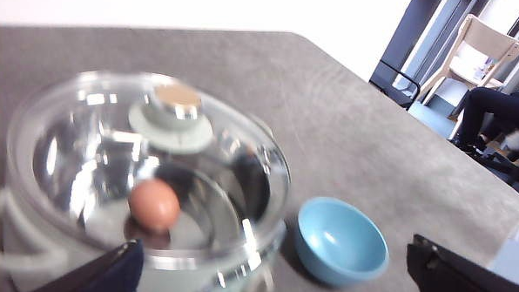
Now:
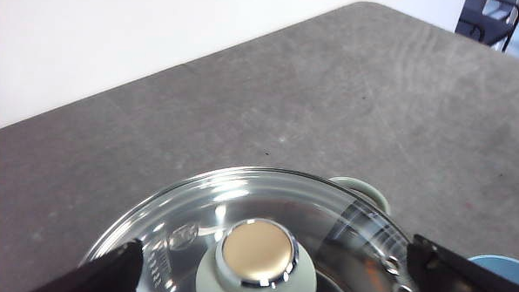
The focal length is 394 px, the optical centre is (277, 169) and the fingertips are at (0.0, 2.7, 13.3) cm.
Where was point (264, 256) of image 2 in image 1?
[182, 100]
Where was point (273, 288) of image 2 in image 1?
[184, 118]
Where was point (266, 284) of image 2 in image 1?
[178, 116]
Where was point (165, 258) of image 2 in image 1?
[106, 110]
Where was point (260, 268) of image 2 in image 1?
[178, 103]
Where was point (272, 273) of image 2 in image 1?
[184, 106]
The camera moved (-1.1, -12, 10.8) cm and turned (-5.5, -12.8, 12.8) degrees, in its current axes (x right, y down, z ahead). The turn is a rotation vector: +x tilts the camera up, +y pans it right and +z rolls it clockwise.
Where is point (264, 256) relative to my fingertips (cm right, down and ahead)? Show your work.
Same point in image 1: (182, 100)
Lens distortion: small
With the camera's turn undone = (182, 100) rotated by (5.5, 12.8, -12.8) degrees = (253, 76)
Shift in y = 76 - 256 = -180 px
Pixels from centre = 76 - 169 = -93 px
Depth = (focal length * move down - pixels from centre * move ahead) / shift = (394 * (-12) - (-93) * 10.8) / (-180) = (-4728 - (-1004.4)) / (-180) = -3723.6 / (-180) = 20.7 cm
Right of the camera = (x - centre x) * depth / focal length = (264 - 277) * 20.7 / 394 = -0.7 cm
Down from the camera = (y - centre y) * depth / focal length = (256 - 169) * 20.7 / 394 = 4.6 cm
Offset = (right, down, depth) - fingertips = (-0.7, 4.6, 20.7) - (0.0, 2.7, 13.3) = (-0.7, 1.9, 7.4) cm
Between the fingers? no
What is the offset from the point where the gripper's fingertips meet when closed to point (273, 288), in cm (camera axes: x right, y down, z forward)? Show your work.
Same point in image 1: (184, 118)
Lens distortion: small
With the camera's turn undone = (184, 118) rotated by (5.5, 12.8, -12.8) degrees = (259, 93)
Shift in y = 93 - 288 = -195 px
Pixels from centre = 93 - 169 = -76 px
Depth = (focal length * move down - pixels from centre * move ahead) / shift = (394 * (-12) - (-76) * 10.8) / (-195) = (-4728 - (-820.8)) / (-195) = -3907.2 / (-195) = 20.0 cm
Right of the camera = (x - centre x) * depth / focal length = (273 - 277) * 20.0 / 394 = -0.2 cm
Down from the camera = (y - centre y) * depth / focal length = (288 - 169) * 20.0 / 394 = 6.0 cm
Offset = (right, down, depth) - fingertips = (-0.2, 6.0, 20.0) - (0.0, 2.7, 13.3) = (-0.2, 3.3, 6.7) cm
Between the fingers? no
